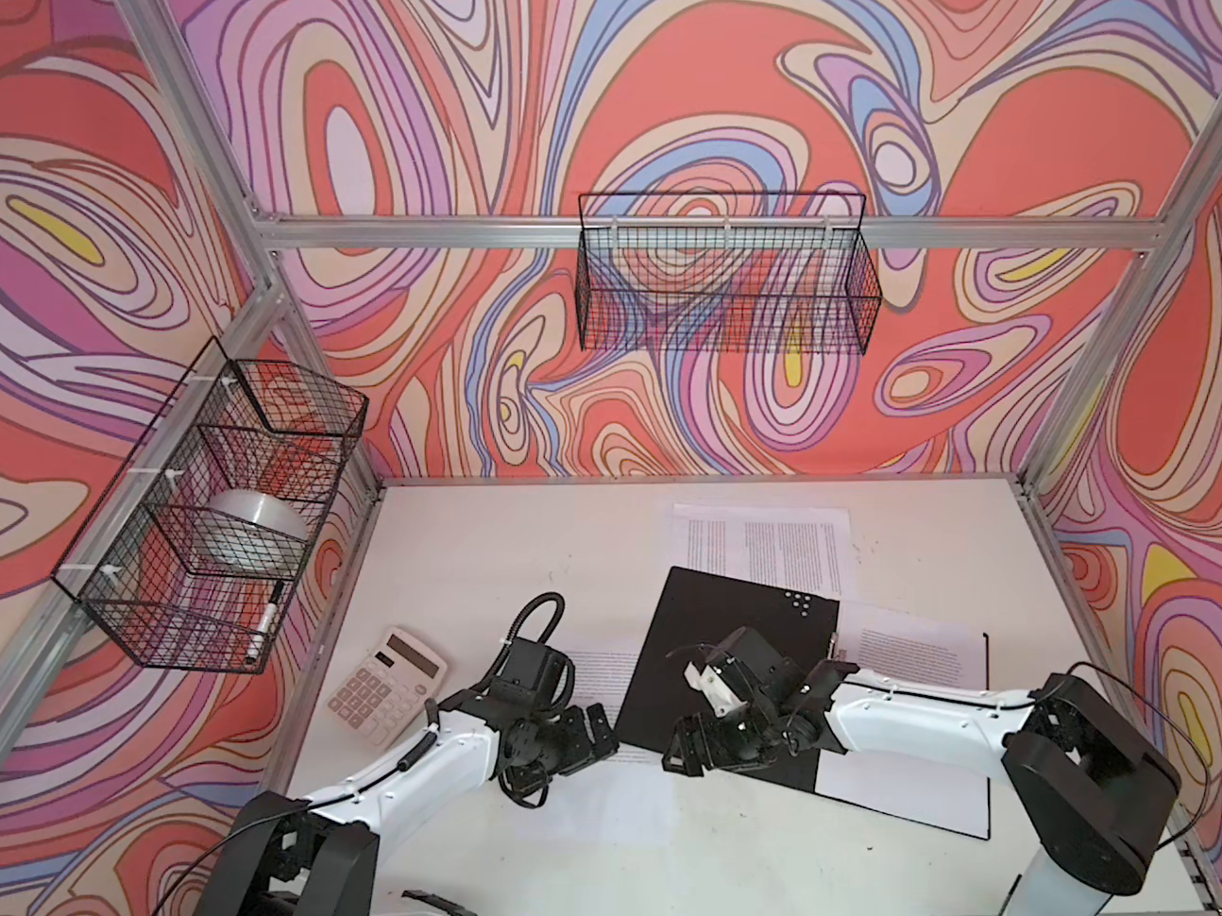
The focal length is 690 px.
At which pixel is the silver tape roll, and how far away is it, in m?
(262, 531), 0.708 m
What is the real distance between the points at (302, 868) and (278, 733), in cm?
60.1
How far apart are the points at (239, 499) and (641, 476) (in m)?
0.67
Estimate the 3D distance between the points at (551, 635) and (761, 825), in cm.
35.3
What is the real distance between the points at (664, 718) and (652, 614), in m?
0.17
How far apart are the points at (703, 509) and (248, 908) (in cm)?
89.0
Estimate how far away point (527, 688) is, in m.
0.71
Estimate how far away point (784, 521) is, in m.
1.18
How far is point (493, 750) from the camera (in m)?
0.62
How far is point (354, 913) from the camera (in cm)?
43.7
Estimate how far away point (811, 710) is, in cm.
63.9
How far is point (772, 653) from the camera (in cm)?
72.1
